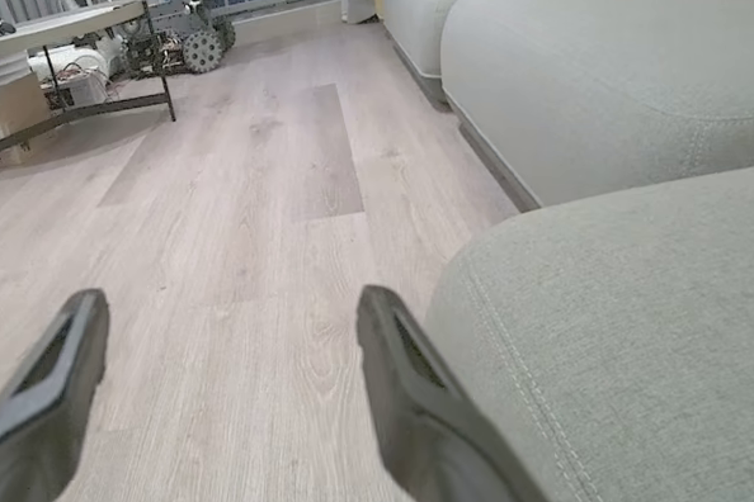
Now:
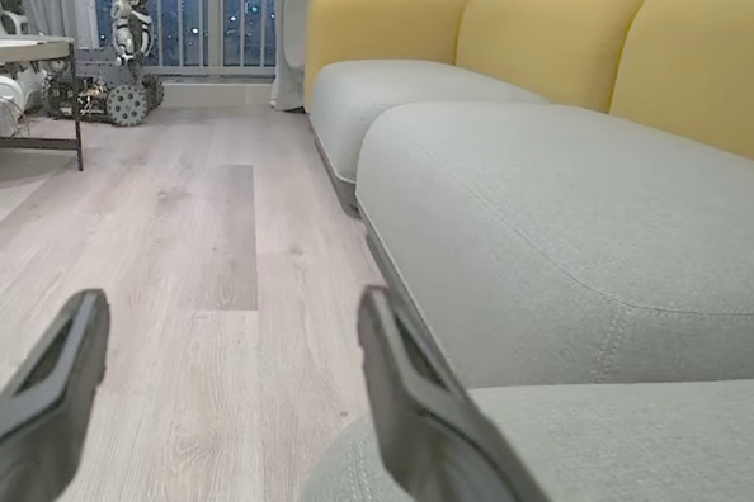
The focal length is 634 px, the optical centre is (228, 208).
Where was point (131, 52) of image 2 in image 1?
out of view
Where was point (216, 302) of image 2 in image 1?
[324, 211]
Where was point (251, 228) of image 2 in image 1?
[347, 140]
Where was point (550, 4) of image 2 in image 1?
out of view
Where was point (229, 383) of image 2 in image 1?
[351, 273]
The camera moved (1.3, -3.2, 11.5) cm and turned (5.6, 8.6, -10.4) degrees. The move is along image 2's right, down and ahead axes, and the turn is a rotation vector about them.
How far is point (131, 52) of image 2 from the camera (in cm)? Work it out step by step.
Same point in image 1: out of view, so can't triangulate
Estimated depth ≈ 309.0 cm
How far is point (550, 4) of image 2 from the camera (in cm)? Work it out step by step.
Same point in image 1: out of view, so can't triangulate
Estimated depth ≈ 182.2 cm
